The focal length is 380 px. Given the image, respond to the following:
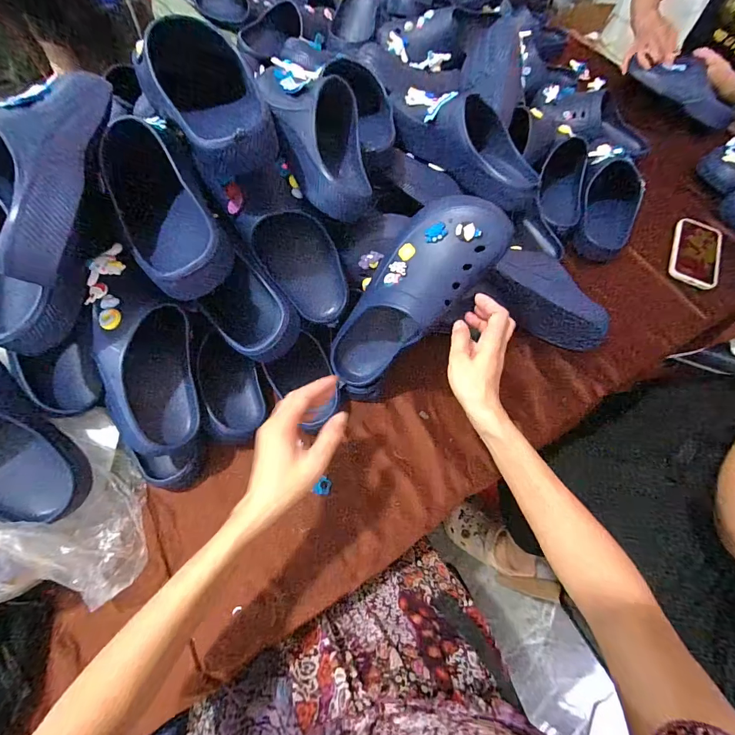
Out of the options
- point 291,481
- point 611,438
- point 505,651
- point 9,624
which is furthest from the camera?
point 505,651

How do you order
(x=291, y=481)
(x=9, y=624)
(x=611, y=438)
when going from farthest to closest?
(x=611, y=438)
(x=9, y=624)
(x=291, y=481)

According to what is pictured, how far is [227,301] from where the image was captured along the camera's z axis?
0.484 m

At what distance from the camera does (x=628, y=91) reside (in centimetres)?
106.9

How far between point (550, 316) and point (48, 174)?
642 millimetres

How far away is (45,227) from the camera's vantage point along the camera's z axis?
32.0 cm

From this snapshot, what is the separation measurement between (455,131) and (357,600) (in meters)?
0.706

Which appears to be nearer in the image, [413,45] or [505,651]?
[413,45]

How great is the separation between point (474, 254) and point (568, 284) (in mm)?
252

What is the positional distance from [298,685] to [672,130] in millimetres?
1478

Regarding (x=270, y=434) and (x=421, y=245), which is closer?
(x=270, y=434)

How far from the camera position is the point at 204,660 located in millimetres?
439

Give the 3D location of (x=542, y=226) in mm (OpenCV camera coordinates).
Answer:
(336, -271, 738)

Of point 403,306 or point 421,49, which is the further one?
point 421,49

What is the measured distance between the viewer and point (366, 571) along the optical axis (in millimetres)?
495

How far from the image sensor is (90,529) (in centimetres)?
47.0

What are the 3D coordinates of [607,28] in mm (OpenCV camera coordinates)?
(1197, -1689, 1913)

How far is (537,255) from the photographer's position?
0.617 metres

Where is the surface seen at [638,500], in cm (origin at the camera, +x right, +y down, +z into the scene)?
(48.3, 23.8, 68.5)

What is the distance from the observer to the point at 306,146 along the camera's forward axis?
449mm

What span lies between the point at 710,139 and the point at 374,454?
123.8 centimetres

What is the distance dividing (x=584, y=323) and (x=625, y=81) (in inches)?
37.02

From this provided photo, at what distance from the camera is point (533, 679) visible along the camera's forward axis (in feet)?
3.207
